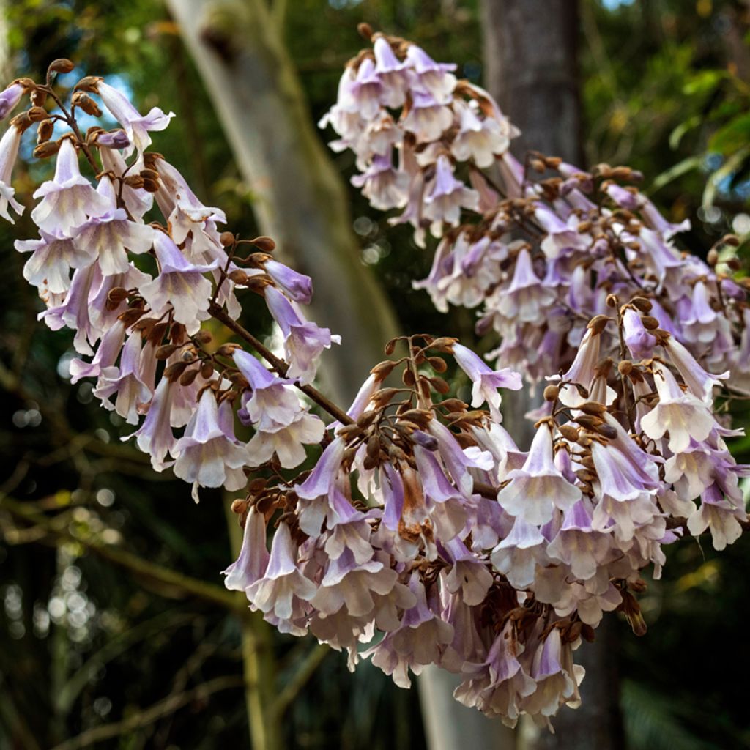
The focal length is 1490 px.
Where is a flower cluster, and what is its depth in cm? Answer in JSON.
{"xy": [416, 132], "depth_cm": 106.5}
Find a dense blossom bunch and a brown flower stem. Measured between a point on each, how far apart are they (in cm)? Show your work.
Dense blossom bunch: pixel (404, 447), depth ≈ 71.5 cm
Brown flower stem: pixel (279, 365), depth ≈ 74.6 cm
Gap across the image ≈ 7.4 cm
Depth gap = 74.6 - 71.5 = 3.1 cm
Distance = √(gap across the image² + depth gap²) = √(7.4² + 3.1²) = 8.0 cm
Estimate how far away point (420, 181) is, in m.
1.104
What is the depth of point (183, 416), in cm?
74.4
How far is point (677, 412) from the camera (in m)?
0.712
